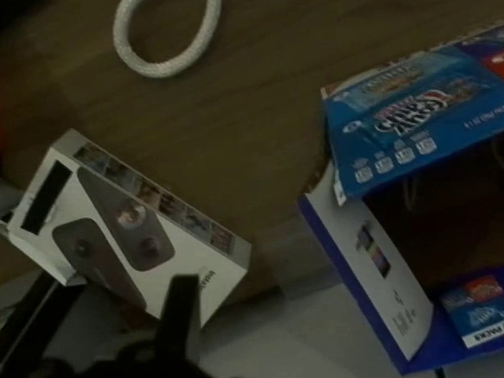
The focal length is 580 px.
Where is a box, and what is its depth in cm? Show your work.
Pixel: (102, 226)
Edge pixels: (31, 182), (220, 304)
Span in the image = sqrt((220 - 31)^2 + (304 - 182)^2) = 225 px
Physical span ≈ 23.3 cm
Depth = focal length * physical span / span in the image = 580 * 23.3 / 225 = 60.1 cm
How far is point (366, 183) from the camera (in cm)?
37.1
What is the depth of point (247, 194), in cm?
63.7
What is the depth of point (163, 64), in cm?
57.5
